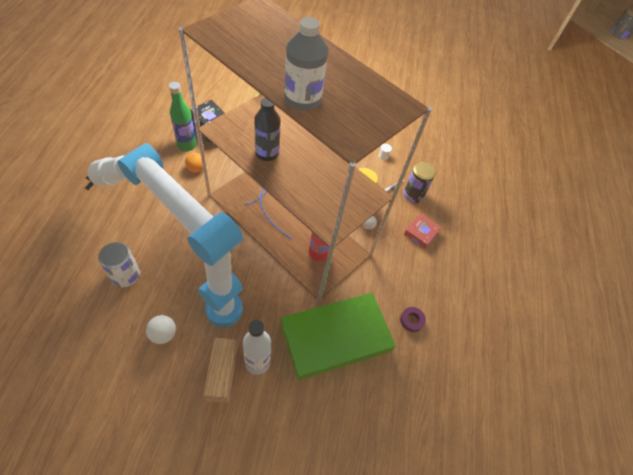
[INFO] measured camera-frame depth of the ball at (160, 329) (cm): 102
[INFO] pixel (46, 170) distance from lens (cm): 131
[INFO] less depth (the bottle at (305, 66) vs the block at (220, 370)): bottle
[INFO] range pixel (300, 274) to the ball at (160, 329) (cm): 38
